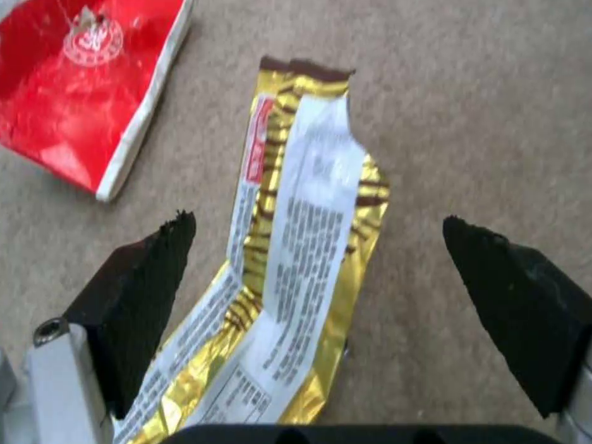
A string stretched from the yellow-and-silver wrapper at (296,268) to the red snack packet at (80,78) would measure 0.183 m.
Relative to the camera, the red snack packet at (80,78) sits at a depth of 0.208 m.
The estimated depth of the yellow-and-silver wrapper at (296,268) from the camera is 0.143 m.
